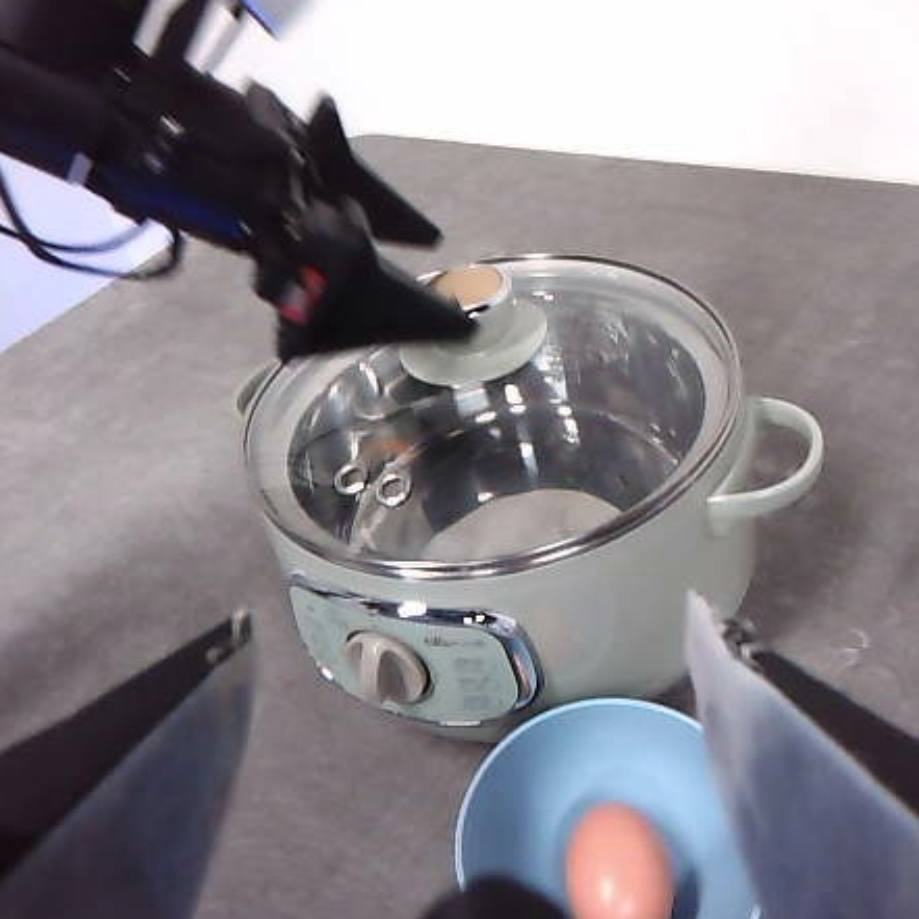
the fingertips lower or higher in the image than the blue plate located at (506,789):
higher
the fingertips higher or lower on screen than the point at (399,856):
higher
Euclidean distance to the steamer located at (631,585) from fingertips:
25.9 centimetres
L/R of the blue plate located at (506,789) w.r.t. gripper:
right
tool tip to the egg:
27.0 centimetres
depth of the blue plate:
39.3 centimetres
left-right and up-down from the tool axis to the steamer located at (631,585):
right: 6.2 centimetres, then down: 11.6 centimetres
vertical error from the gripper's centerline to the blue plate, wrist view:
down: 20.0 centimetres
